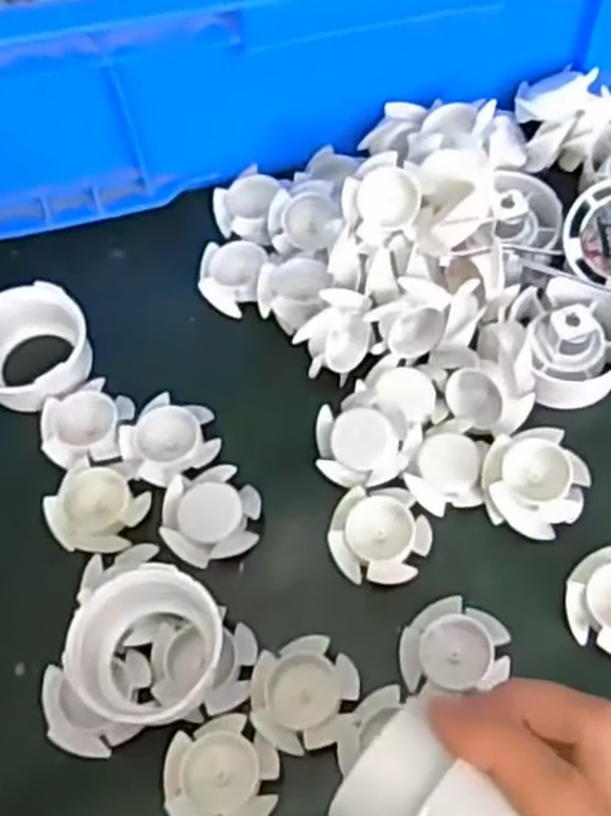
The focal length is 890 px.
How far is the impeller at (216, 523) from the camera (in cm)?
37.2
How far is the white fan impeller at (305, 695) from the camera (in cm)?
33.7
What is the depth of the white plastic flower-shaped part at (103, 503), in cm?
37.3
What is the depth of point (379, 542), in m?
0.360
